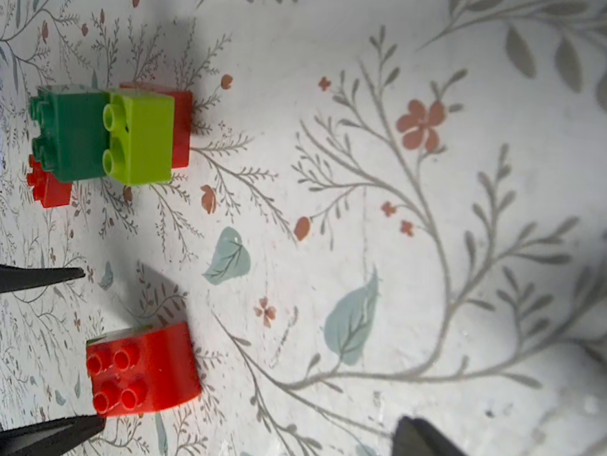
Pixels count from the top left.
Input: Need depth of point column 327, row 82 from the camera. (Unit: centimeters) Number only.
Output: 14.4
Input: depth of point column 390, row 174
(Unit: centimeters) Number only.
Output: 13.5
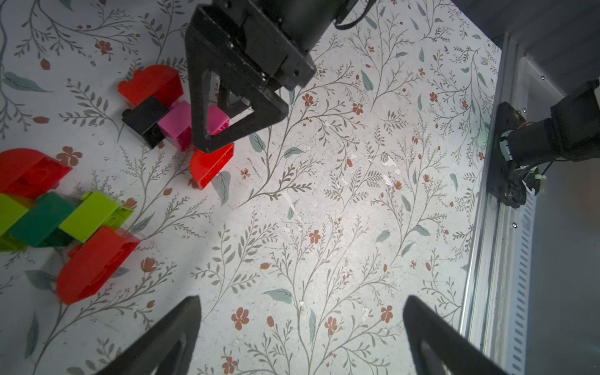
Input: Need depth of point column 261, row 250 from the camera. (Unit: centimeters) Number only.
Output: 21.7
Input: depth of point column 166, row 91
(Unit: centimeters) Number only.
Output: 19.9
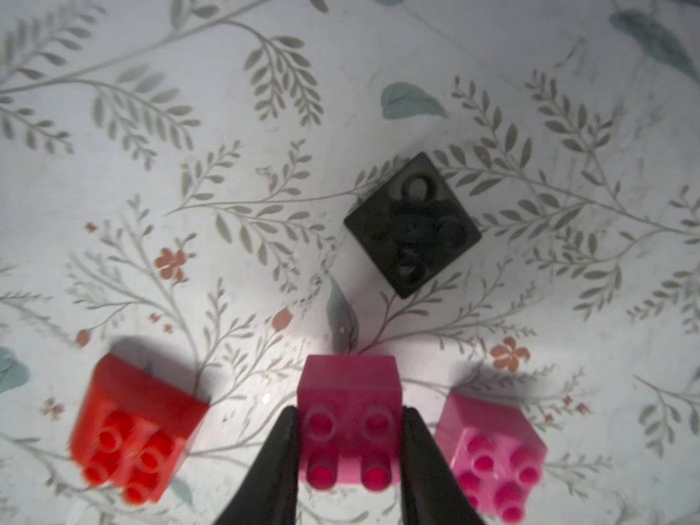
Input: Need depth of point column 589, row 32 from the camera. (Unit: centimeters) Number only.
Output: 9.5
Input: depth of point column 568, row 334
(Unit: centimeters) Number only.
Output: 11.7
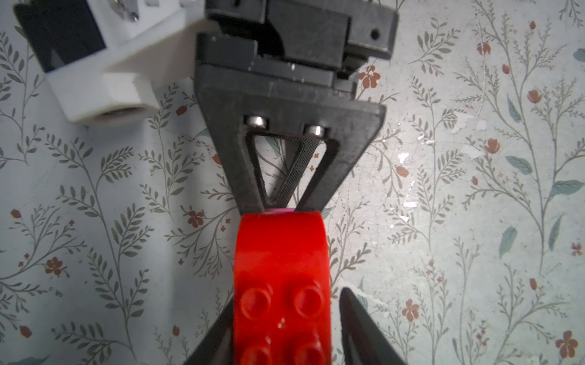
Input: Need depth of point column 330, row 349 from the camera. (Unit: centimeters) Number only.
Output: 6.9
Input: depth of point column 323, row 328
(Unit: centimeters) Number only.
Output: 6.9
